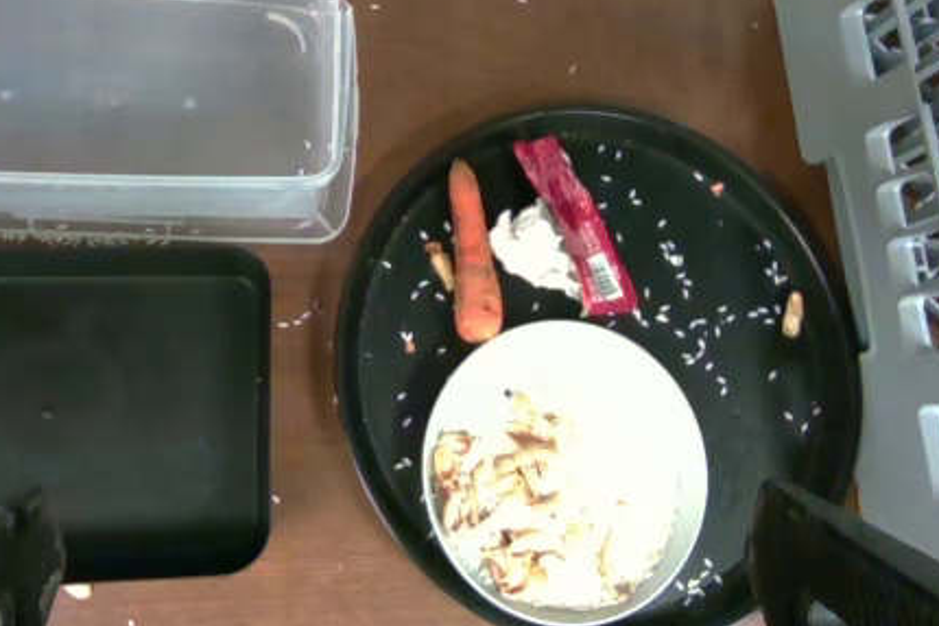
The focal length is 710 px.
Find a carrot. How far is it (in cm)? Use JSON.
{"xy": [479, 310], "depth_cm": 45.1}
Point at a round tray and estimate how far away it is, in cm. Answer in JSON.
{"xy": [780, 424], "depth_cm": 49.3}
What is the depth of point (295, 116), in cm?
49.4
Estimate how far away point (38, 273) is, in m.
0.443
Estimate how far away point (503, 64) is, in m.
0.532
